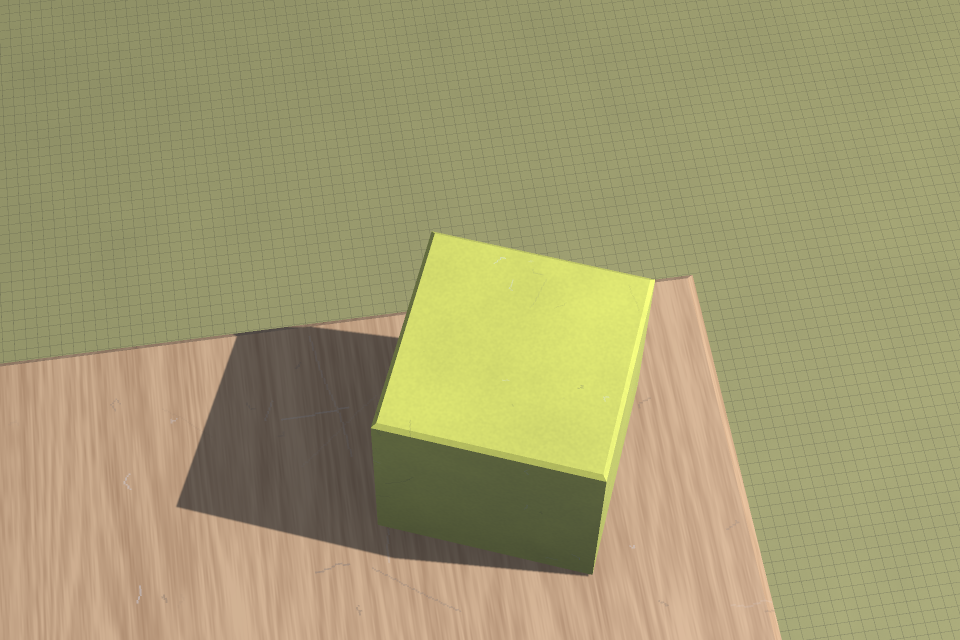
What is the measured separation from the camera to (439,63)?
1586 millimetres

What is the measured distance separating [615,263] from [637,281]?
1036 mm

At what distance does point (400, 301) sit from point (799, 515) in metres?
0.32

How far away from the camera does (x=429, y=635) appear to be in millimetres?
474

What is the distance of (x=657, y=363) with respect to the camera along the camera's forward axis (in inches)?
20.13

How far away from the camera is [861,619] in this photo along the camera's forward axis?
1.36 meters

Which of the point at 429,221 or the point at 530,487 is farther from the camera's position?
the point at 429,221

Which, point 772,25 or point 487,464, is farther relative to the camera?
point 772,25

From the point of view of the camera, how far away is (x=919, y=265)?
149.8cm

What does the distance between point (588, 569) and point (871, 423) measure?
98.5 centimetres

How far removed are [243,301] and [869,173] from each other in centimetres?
47.9

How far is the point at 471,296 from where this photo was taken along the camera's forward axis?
459 mm

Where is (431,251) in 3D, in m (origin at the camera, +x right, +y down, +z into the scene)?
(-0.011, -0.016, 0.465)

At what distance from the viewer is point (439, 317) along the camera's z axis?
45.6cm

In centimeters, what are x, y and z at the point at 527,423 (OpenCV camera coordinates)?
(1.0, 2.2, 44.3)

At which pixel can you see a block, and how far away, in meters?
[509, 401], 0.446 meters

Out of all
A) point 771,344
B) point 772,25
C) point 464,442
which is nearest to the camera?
point 464,442

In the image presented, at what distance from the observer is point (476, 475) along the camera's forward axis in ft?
1.48
